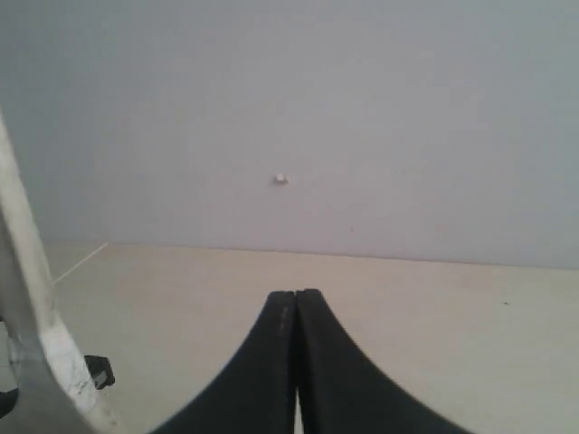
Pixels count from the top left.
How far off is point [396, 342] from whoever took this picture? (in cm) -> 45.7cm, roughly.
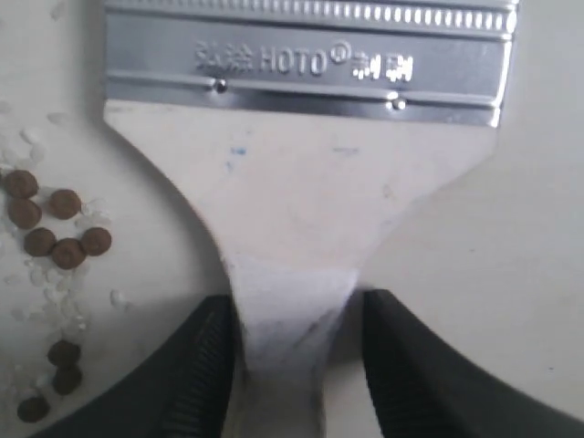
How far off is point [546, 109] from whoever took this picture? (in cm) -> 11.4cm, roughly.
